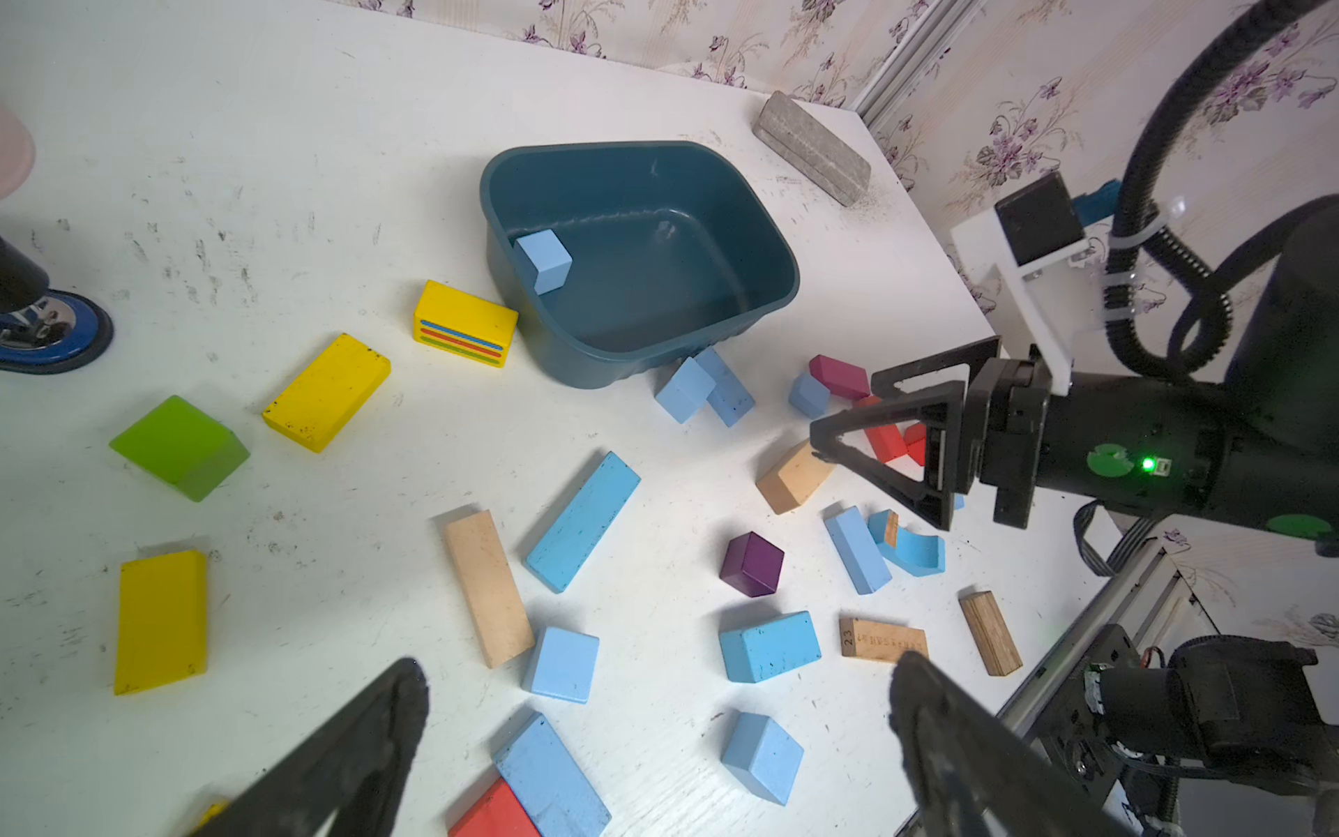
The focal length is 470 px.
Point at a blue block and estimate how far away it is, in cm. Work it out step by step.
Location: (565, 547)
Endpoints: (541, 579), (628, 468)
Span in pixels = sqrt((628 - 541)^2 + (579 - 468)^2) = 141 px
Actual span ≈ 8.5 cm
Distance from the camera = focal length * actual span / span in pixels = 470 * 8.5 / 141 = 28.3 cm
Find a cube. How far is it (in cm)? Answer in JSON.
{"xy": [174, 443], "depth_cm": 21.1}
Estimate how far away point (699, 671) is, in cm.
30.1
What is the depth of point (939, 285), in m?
0.644
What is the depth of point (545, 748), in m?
0.237
